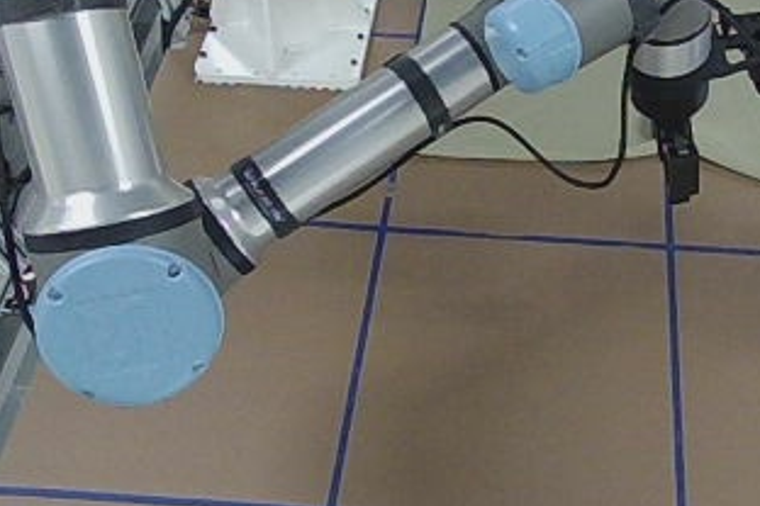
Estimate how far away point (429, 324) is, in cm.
116.1
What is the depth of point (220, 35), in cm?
145.4
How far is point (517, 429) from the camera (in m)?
1.081
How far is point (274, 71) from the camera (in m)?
1.400
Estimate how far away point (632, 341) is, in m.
1.152
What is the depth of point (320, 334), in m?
1.155
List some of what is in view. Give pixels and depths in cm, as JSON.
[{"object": "white base plate", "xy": [283, 15], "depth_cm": 138.1}]
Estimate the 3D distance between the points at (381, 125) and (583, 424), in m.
0.486
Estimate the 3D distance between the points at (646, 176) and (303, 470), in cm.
63.0
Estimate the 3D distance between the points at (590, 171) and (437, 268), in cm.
27.6
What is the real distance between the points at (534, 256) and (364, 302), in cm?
23.8
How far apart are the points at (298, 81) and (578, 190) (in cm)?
47.6
